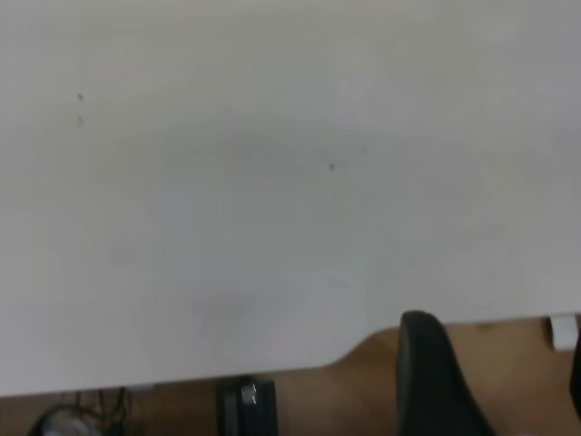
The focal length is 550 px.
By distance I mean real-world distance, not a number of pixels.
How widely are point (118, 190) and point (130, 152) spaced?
0.108ft

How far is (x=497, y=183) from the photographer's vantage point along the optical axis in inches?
18.77

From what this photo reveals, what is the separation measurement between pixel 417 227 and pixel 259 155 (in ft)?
0.472

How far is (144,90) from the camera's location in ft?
1.516

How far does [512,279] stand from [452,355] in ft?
1.265

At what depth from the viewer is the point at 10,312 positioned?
1.355 ft

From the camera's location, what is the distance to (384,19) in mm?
499

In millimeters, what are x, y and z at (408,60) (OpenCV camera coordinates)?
(98, -145, 493)

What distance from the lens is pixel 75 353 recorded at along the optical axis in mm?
411

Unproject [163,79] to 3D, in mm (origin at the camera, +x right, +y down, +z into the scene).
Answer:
(-111, -121, 466)

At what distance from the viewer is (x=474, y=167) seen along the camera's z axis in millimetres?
478

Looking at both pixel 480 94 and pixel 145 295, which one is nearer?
pixel 145 295

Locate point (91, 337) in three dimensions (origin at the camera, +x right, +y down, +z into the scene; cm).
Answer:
(-15.2, 8.4, 41.5)

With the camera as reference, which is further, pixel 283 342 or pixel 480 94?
pixel 480 94

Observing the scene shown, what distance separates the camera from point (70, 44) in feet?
1.522

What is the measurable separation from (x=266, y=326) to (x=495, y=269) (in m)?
0.193

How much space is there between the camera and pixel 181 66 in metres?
0.470

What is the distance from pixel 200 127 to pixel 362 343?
22.0 centimetres

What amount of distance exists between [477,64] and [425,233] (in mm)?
166

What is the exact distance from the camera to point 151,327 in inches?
16.57
